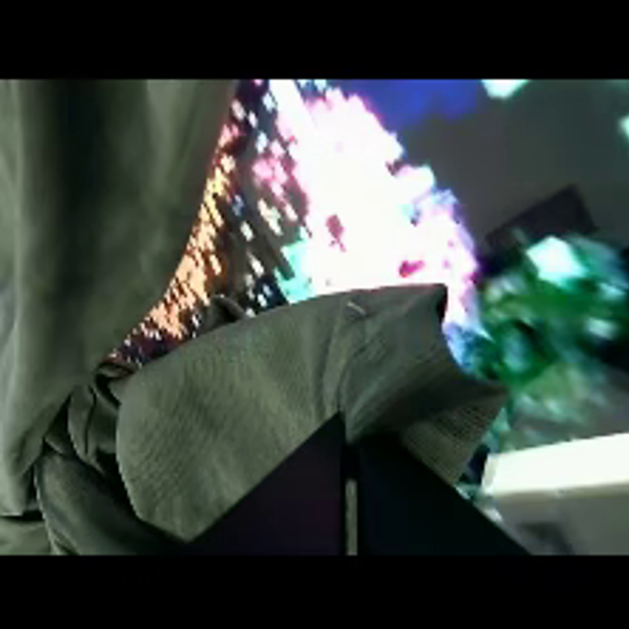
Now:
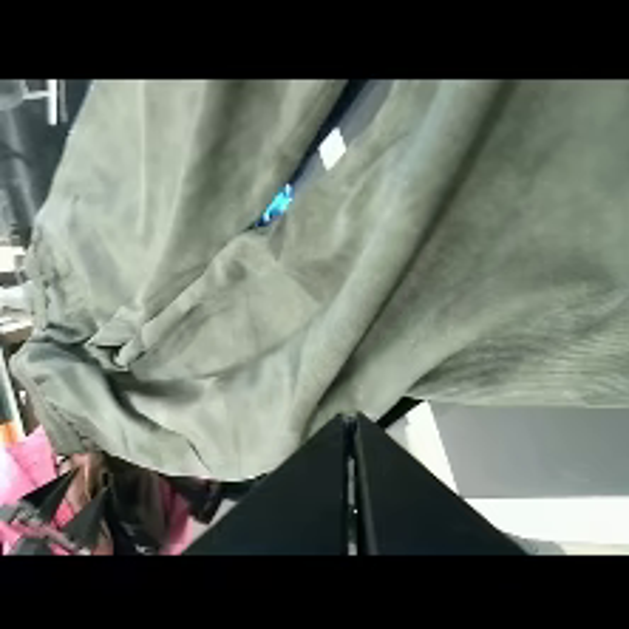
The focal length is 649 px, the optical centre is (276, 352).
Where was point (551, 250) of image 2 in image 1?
out of view
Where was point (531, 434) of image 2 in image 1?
out of view
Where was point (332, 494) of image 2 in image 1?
on the gripper
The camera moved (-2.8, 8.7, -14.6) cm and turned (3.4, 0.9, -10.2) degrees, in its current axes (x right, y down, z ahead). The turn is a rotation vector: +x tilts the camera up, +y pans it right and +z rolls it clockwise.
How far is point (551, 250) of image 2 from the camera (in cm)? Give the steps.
In image 1: out of view, so can't triangulate
Estimated depth ≈ 27.3 cm
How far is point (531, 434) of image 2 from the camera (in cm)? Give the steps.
In image 1: out of view, so can't triangulate
Estimated depth ≈ 30.6 cm
